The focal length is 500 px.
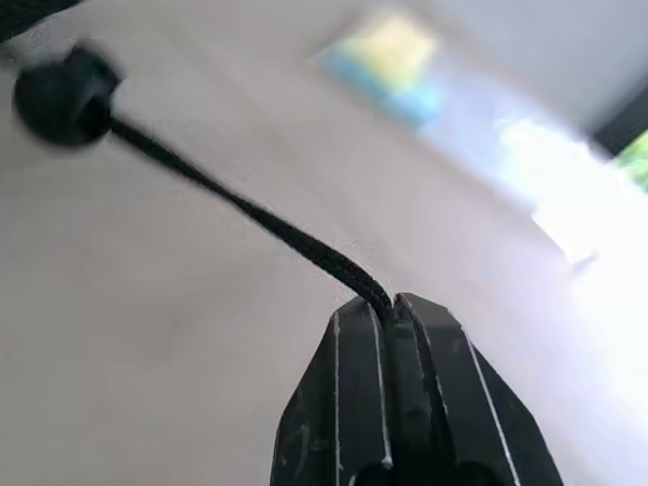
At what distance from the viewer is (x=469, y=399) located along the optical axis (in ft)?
0.208

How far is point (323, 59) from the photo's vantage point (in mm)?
313

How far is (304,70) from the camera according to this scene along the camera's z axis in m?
0.293

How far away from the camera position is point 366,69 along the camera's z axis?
32.8 cm

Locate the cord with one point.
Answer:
(246, 210)

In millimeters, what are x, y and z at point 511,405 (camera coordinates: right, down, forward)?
(25, 22, 65)

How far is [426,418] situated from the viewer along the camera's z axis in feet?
0.209

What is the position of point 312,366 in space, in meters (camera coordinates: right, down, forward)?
(-0.002, 0.018, 0.072)

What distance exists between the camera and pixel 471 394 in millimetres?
64

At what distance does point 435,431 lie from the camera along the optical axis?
2.44 inches

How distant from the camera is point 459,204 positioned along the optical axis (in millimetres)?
286
